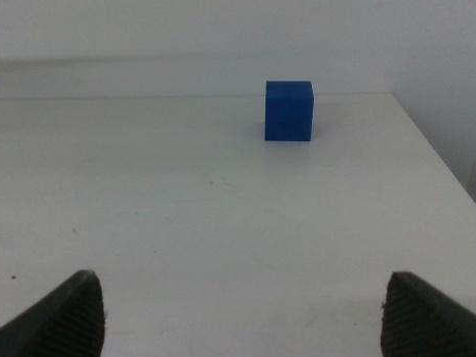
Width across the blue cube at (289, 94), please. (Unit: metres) Approximately 0.049 metres.
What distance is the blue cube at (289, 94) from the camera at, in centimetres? 49.8 centimetres, roughly.
